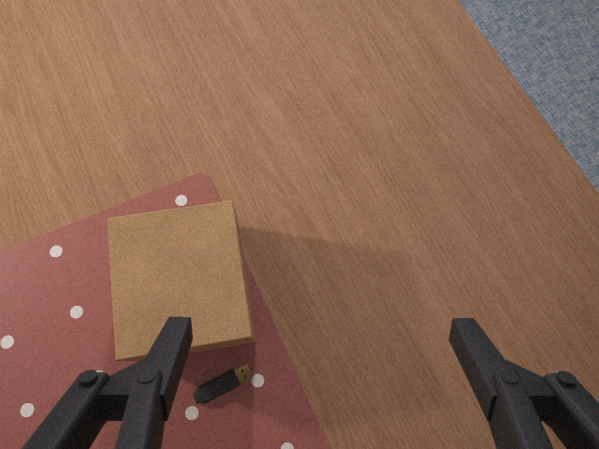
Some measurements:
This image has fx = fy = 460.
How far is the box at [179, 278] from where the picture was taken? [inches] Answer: 13.3 in
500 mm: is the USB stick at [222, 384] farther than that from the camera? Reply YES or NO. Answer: NO
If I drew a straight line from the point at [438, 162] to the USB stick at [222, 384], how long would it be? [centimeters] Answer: 28.8 cm
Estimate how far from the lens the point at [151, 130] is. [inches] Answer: 17.6 in
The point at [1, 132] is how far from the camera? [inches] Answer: 17.2 in
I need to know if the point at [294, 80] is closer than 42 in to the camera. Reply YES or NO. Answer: YES
